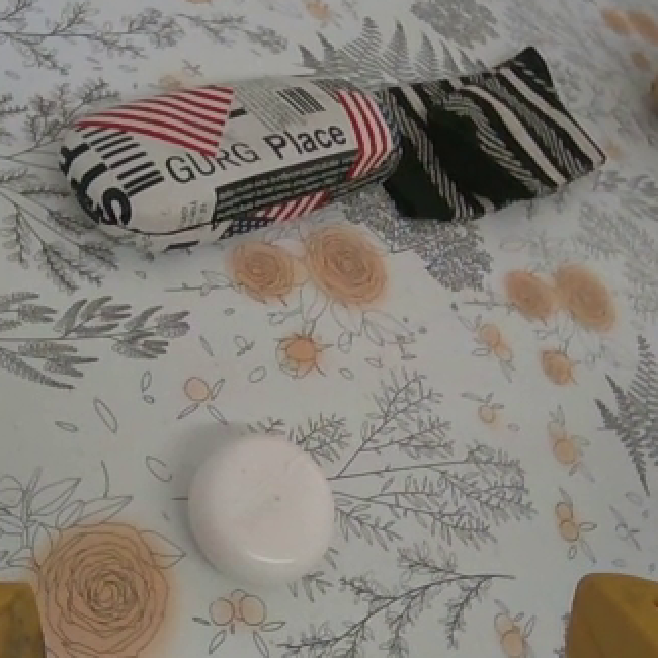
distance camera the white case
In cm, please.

Roughly 25.2 cm.

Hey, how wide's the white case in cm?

Looks like 4.9 cm.

